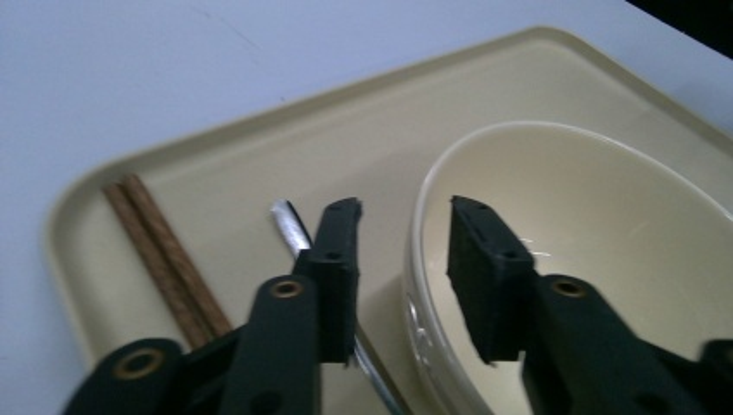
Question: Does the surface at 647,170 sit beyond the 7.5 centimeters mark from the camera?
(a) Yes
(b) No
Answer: a

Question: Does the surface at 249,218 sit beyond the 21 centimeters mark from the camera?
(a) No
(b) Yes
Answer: a

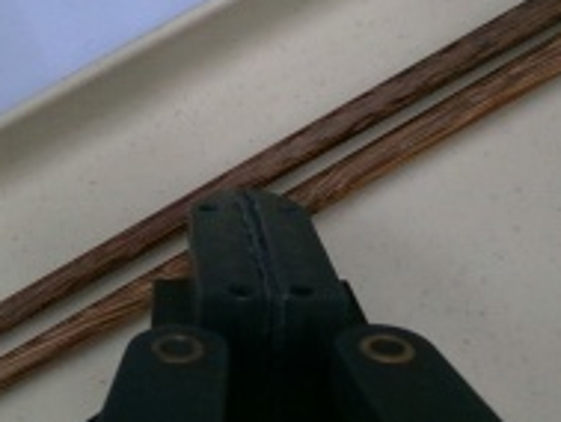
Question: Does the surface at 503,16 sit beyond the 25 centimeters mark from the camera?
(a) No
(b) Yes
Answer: a

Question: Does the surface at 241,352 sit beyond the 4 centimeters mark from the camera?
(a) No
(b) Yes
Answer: b

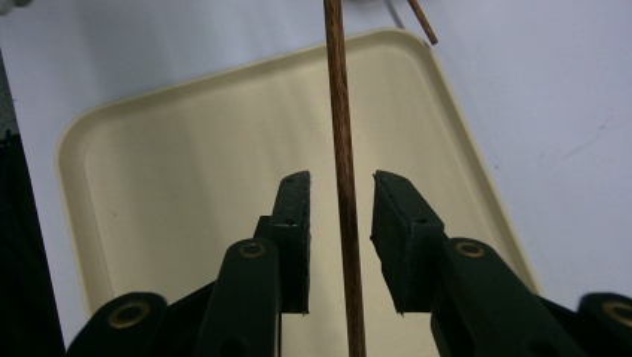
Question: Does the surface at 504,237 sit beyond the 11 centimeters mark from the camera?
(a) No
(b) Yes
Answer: b

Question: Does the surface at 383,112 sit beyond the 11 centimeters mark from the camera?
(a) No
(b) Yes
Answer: b

